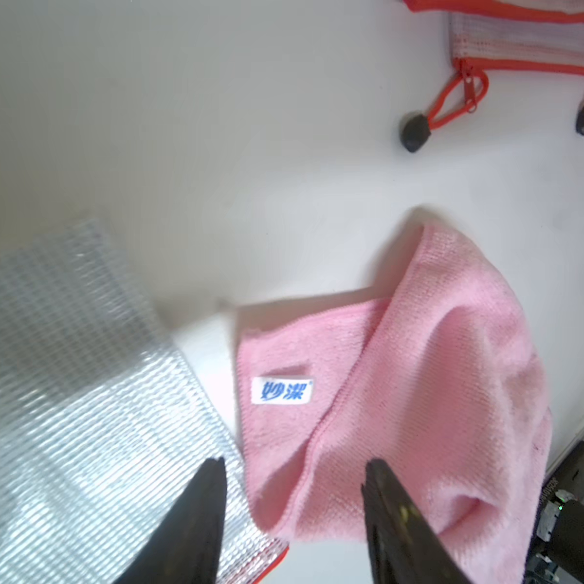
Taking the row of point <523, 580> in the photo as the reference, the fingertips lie above it.
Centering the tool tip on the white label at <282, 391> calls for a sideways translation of 0.7 centimetres to the left.
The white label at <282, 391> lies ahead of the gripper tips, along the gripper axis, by 5.3 centimetres.
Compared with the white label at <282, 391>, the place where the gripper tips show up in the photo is lower.
